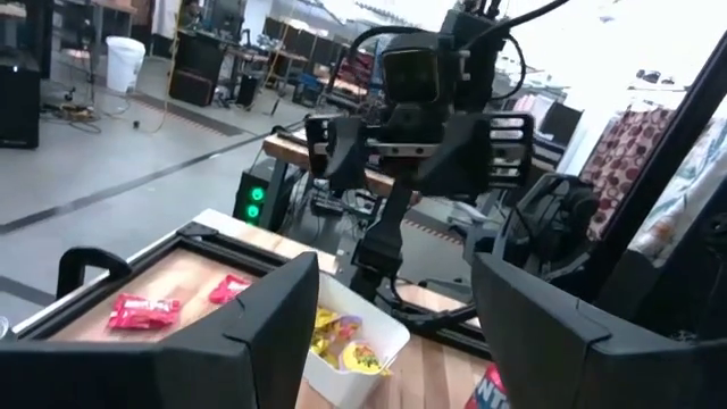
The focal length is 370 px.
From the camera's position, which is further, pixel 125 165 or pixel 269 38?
pixel 269 38

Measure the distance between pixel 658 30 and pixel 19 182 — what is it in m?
5.765

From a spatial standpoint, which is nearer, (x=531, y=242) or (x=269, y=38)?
(x=531, y=242)

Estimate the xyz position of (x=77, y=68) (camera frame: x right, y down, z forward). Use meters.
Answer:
(-3.511, -1.694, 4.438)

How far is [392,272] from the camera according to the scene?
677 millimetres

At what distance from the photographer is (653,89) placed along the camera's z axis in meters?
3.987

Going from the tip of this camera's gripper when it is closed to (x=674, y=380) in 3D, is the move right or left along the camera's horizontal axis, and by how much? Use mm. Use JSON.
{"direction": "right", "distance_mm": 28}

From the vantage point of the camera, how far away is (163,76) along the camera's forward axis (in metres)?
5.574

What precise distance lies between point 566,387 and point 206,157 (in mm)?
4063

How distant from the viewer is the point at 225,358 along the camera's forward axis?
50 mm

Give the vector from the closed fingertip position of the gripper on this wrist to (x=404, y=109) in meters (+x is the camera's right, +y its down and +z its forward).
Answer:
(0.022, -0.099, 0.192)

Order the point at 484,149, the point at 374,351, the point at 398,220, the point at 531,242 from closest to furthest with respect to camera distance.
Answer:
1. the point at 484,149
2. the point at 374,351
3. the point at 398,220
4. the point at 531,242

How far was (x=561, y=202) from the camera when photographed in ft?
6.503

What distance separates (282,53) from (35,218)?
4210 mm

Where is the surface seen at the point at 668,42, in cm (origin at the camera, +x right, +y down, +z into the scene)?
(318.4, -173.6, 383.1)

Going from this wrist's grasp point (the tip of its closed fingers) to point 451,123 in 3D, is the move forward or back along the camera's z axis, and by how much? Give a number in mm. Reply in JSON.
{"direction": "forward", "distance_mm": 150}

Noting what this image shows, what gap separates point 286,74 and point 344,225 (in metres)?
3.565

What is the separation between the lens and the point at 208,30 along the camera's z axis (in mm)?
5036

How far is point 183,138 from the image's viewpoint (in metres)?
3.989

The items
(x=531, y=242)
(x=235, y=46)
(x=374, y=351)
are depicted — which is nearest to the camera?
(x=374, y=351)

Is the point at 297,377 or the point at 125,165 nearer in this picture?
the point at 297,377

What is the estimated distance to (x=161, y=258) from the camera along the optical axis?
656 mm

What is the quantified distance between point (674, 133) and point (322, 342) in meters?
0.610

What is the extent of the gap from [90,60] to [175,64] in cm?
98.8

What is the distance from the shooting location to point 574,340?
0.063m

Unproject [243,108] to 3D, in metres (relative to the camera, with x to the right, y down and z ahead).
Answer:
(-1.996, -1.621, 6.001)

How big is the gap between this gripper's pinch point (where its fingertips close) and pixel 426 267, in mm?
2841
